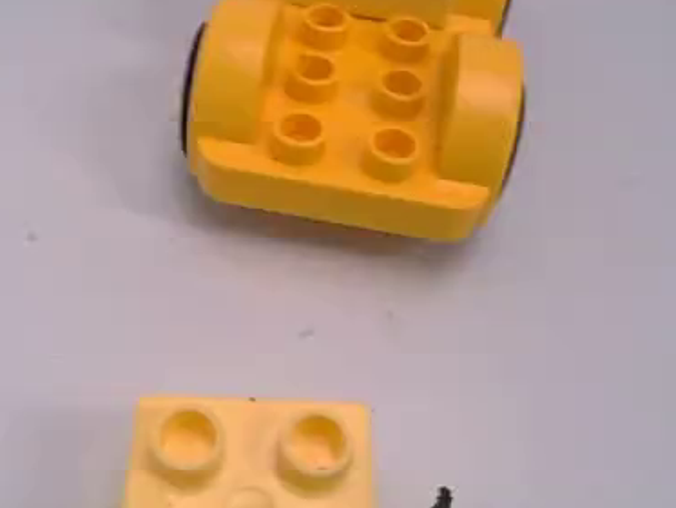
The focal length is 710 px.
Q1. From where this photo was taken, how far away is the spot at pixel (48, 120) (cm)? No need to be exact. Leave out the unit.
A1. 14

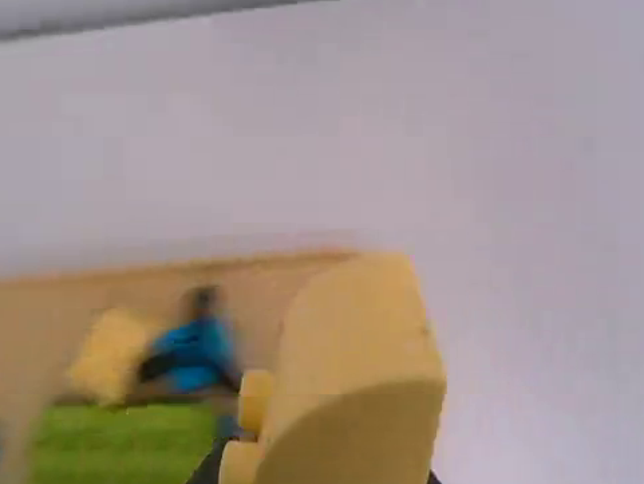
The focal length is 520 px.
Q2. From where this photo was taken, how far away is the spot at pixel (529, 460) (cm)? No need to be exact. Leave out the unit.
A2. 26

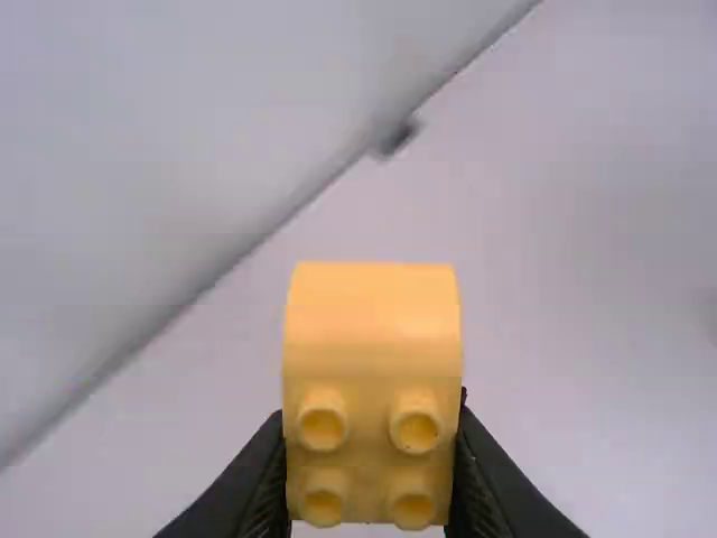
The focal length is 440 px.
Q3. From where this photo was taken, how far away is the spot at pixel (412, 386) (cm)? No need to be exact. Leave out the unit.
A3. 8

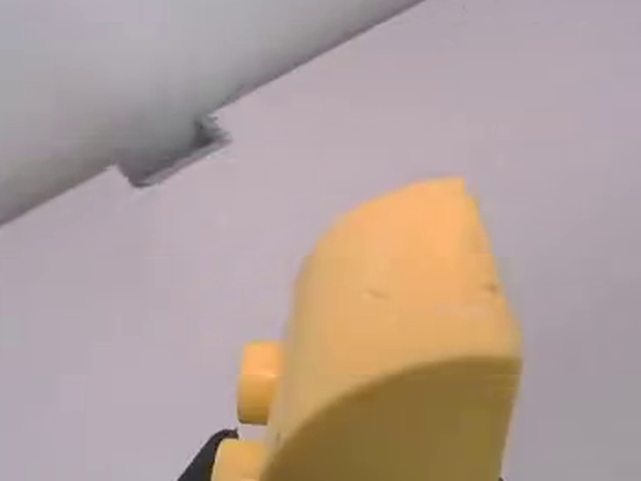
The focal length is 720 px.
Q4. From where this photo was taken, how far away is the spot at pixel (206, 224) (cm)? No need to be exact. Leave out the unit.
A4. 41

